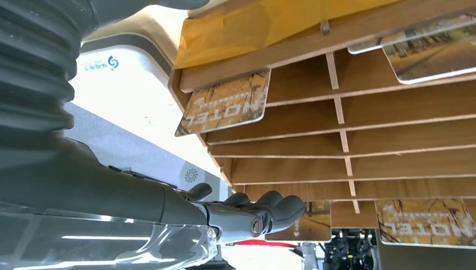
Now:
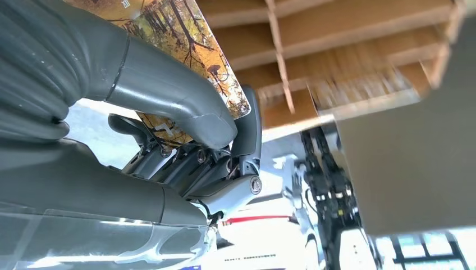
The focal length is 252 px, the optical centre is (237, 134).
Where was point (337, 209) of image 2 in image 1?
[346, 252]
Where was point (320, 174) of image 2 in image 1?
hidden
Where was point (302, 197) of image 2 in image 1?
hidden
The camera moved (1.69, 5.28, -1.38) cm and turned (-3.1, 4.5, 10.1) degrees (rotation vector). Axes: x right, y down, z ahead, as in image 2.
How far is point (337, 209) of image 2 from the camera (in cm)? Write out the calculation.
Match in image 1: (346, 252)
Lens distortion: small
Corrected for the turn = (346, 252) rotated by (3.1, -4.5, -10.1) degrees = (338, 214)
Parallax in y = 214 - 209 = 5 px, too small to triangulate
Estimated depth: about 237.4 cm
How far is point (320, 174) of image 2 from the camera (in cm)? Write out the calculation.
Match in image 1: hidden, so can't triangulate
Estimated depth: about 246.6 cm
